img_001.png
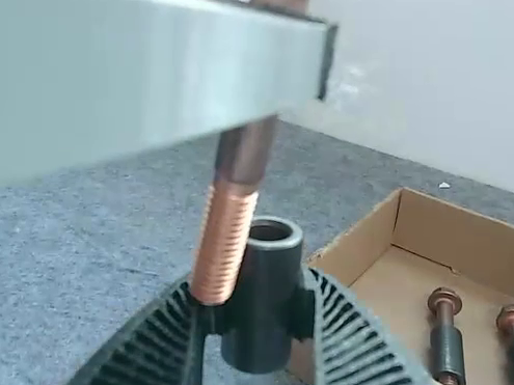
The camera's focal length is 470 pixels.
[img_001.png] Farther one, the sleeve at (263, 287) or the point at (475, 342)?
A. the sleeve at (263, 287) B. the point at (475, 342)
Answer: B
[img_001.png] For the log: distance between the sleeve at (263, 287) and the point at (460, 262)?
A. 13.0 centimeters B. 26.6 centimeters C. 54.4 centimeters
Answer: B
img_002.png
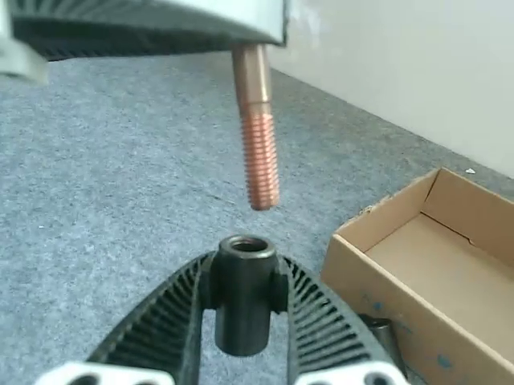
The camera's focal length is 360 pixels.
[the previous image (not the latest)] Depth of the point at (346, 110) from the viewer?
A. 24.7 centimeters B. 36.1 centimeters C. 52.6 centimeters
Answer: C
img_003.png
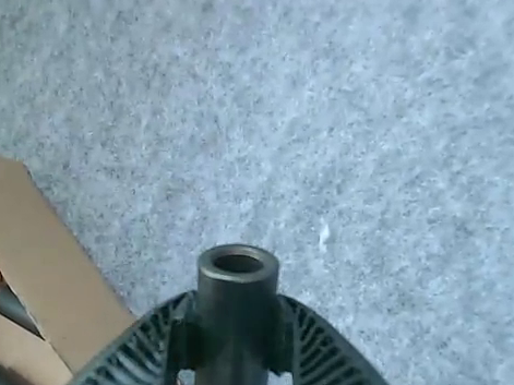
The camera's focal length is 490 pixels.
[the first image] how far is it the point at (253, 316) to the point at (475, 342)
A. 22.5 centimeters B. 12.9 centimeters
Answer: A
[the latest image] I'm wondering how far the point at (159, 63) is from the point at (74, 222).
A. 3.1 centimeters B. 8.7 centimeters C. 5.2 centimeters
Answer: B
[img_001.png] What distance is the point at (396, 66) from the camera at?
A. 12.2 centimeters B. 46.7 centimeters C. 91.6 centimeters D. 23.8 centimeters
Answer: B
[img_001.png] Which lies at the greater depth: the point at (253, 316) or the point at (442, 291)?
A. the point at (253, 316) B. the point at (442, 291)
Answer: B
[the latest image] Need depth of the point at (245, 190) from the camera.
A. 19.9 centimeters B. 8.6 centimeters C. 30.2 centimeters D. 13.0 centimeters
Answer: A
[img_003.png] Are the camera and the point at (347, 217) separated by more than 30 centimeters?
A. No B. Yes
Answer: A
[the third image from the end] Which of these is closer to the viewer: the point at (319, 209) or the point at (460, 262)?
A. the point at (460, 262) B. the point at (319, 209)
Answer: A
